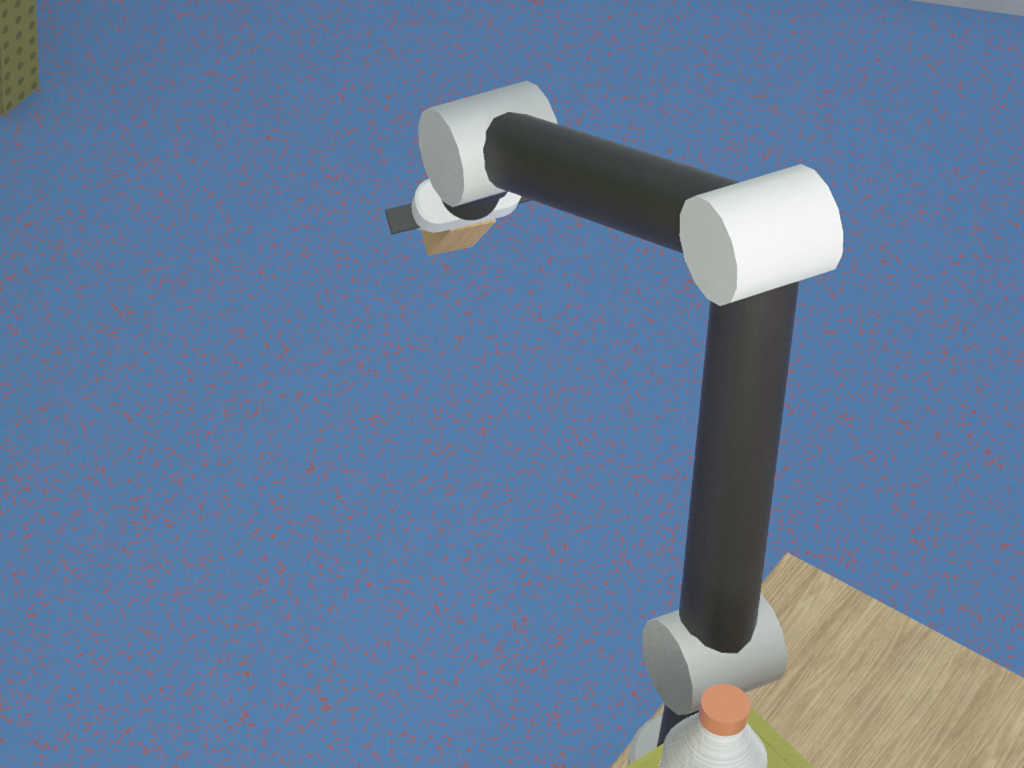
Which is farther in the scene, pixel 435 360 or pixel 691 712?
pixel 435 360

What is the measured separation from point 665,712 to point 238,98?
2157 mm

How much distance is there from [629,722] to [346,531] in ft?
1.429

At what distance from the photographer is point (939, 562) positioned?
3.852 m

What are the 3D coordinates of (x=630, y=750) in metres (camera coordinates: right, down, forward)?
(0.091, 0.282, 2.403)

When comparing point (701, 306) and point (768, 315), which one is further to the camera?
point (701, 306)

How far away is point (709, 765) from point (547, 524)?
6.401ft

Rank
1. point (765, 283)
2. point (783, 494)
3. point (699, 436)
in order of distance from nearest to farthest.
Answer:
point (765, 283) < point (699, 436) < point (783, 494)

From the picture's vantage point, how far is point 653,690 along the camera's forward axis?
12.055 ft

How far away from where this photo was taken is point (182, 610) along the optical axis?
370.2 cm

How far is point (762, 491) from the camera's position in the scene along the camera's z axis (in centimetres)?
217.5

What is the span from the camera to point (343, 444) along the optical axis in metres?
3.910

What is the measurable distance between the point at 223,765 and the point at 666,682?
4.393ft

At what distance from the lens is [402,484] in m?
3.871

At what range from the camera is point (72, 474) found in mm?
3838

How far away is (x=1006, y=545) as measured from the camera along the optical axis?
388.1cm

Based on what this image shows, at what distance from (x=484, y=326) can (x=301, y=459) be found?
1.116 ft

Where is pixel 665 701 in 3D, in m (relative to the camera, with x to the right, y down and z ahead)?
(0.114, 0.235, 2.314)

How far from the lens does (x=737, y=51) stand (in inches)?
177.67

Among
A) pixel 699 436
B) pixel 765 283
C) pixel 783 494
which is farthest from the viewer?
pixel 783 494

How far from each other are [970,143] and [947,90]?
11.5cm

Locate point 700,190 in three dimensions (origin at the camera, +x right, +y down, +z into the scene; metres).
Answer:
(0.125, -0.128, 2.071)
